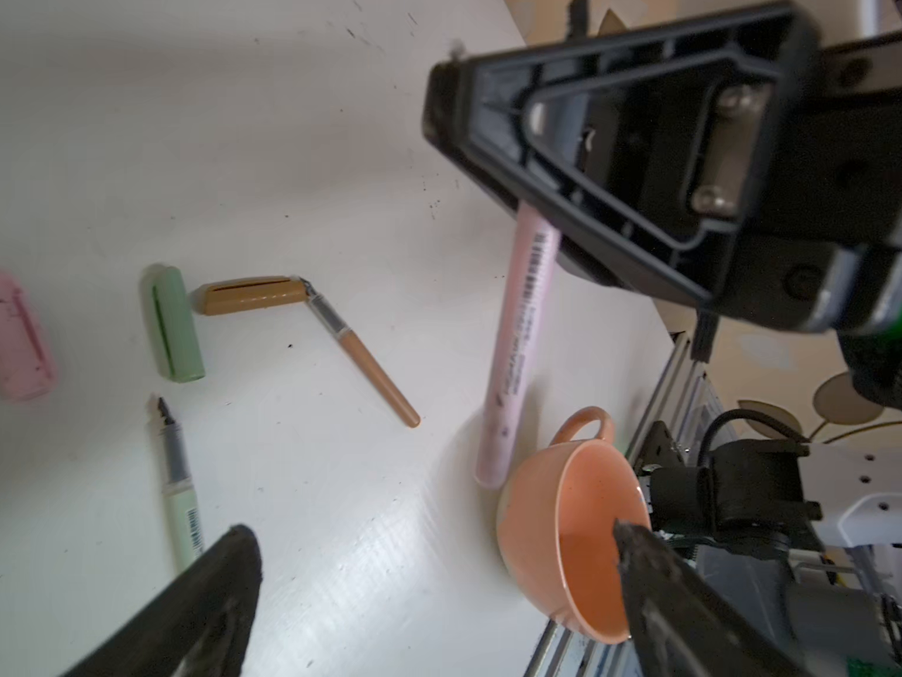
**If a scanner read this picture from top to bottom, which of the green pen at pixel [179, 492] or the pale pink pen at pixel [537, 239] would get scanned first?**
the pale pink pen

**Would the right arm have the shorter reach to the green cap at pixel [171, 300], if arms stood at the photo's left and right edges?**
no

**If you trim the photo inward from its left edge, which gets cut off first, the pale pink pen at pixel [537, 239] or the green pen at pixel [179, 492]?**
the green pen

**From the camera's view, which side of the green cap at pixel [171, 300], left or right, is farther from the gripper?**
left

**To narrow the gap between the green pen at pixel [179, 492] and the pale pink pen at pixel [537, 239] by nudging only the pale pink pen at pixel [537, 239], which side of the pale pink pen at pixel [537, 239] do you touch, left or right, in the camera's view?**
right

